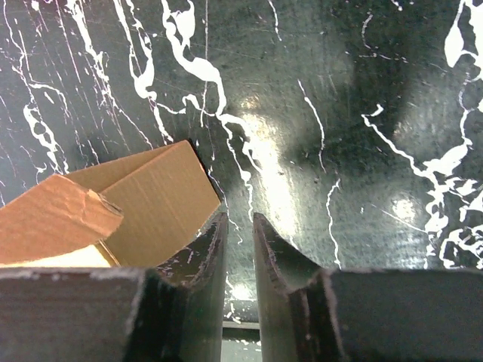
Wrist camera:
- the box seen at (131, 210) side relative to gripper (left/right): Left
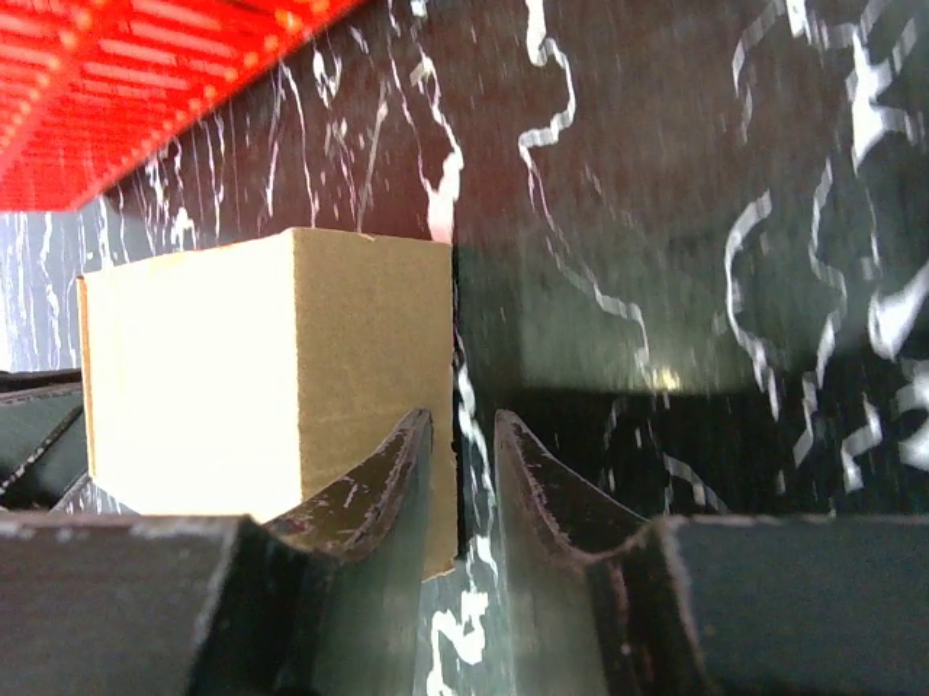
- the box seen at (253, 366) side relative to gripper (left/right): Left
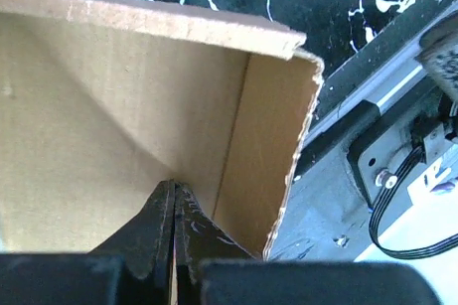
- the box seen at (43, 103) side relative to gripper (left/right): Left
